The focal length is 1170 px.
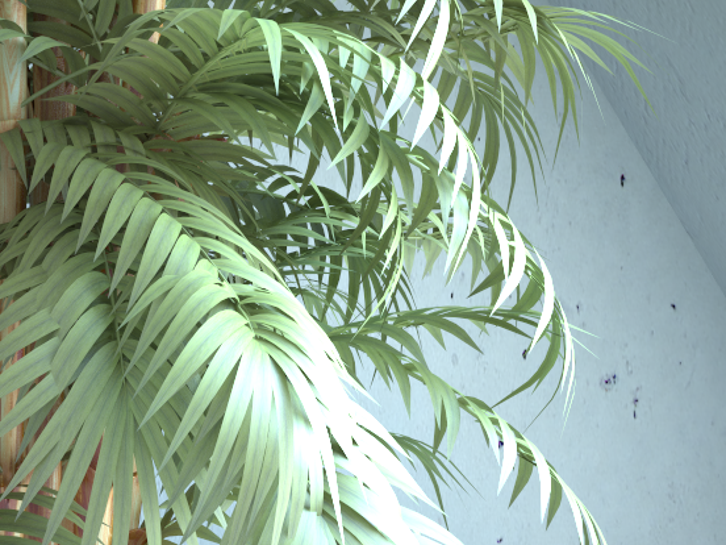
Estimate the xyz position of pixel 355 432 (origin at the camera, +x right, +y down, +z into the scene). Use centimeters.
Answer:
(0, 8, 62)

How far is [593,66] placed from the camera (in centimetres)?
212

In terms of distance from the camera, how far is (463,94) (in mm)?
1076

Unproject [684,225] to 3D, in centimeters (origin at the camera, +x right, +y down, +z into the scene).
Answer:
(60, -9, 219)

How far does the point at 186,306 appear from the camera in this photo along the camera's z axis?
578 mm

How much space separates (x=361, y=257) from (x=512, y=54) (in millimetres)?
220

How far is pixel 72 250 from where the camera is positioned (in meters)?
0.67

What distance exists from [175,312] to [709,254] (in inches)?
68.8

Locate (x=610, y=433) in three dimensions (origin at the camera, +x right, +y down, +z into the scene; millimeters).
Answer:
(455, 296, 2156)

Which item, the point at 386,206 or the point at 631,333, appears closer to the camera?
the point at 386,206

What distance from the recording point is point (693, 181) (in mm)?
2063

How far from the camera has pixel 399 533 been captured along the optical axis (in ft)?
1.94

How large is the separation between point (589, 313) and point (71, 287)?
1.61 m

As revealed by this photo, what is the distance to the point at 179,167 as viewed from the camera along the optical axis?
78 centimetres

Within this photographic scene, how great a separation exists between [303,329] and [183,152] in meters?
0.27

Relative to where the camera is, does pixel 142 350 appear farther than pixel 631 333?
No

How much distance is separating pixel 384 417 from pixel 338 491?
1.45 m

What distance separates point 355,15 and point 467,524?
1.35 m

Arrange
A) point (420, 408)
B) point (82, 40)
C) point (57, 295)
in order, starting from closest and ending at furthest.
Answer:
1. point (57, 295)
2. point (82, 40)
3. point (420, 408)

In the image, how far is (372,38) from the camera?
931mm

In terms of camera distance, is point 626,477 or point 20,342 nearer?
point 20,342

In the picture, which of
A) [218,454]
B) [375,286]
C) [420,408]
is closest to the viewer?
[218,454]

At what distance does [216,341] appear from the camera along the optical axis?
56cm
